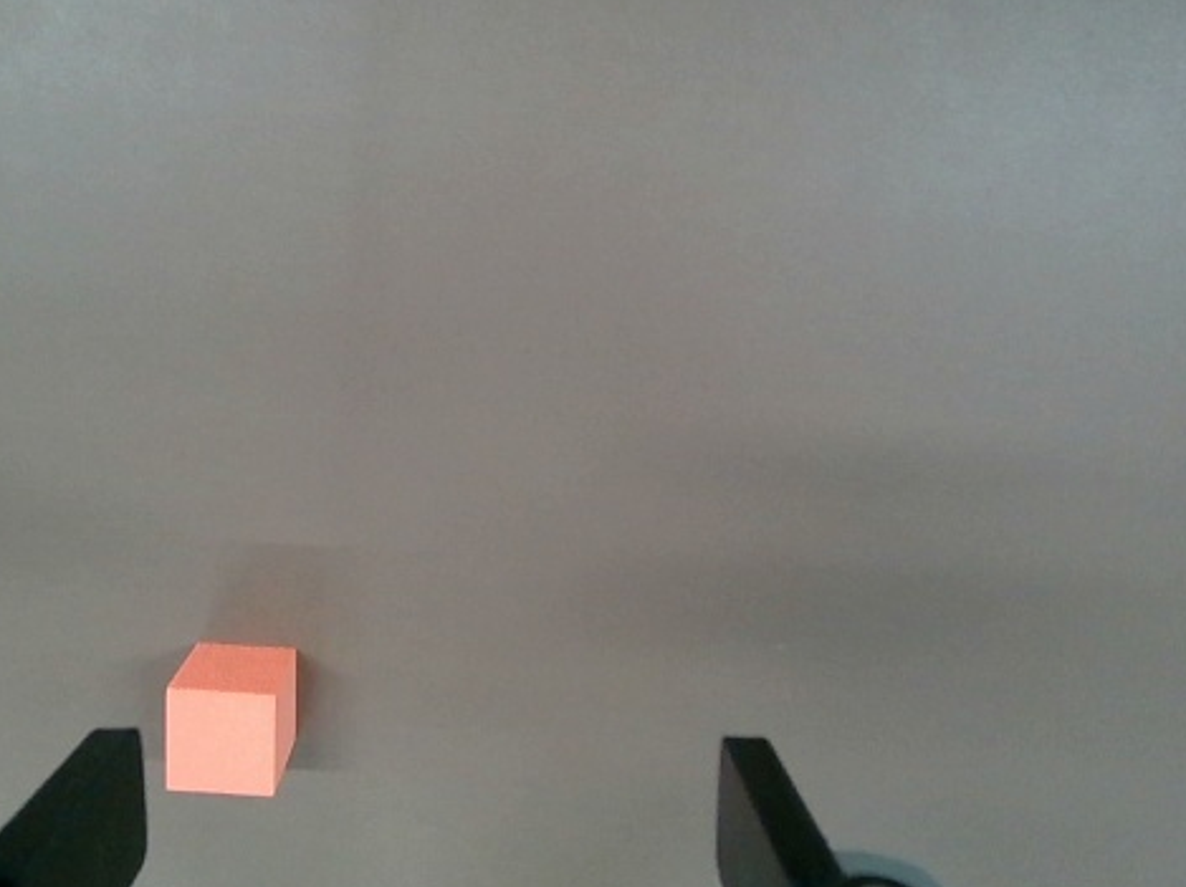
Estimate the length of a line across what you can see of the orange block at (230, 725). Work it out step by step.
Physical span ≈ 8.2 cm
Edges: (228, 792), (233, 645)
Span in pixels = sqrt((233 - 228)^2 + (792 - 645)^2) = 147 px
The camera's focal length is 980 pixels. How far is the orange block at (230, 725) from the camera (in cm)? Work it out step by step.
Distance = focal length * physical span / span in pixels = 980 * 8.2 / 147 = 54.7 cm
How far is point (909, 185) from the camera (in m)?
0.539
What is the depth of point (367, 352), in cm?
55.3
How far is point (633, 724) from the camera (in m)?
0.601
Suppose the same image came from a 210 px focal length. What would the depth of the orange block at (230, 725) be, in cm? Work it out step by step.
Distance = focal length * physical span / span in pixels = 210 * 8.2 / 147 = 11.7 cm
